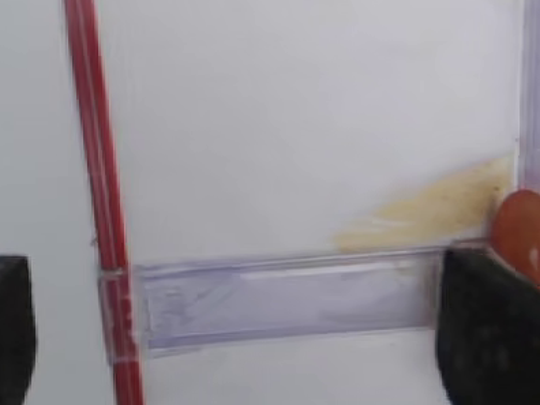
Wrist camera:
Query: hmm, the tomato slice at x=527, y=235... left of my hand or right?
Result: right
Query: How far does the hand need to go straight ahead to be even with the tomato slice at x=527, y=235, in millimetres?
Result: The tomato slice at x=527, y=235: 105 mm.
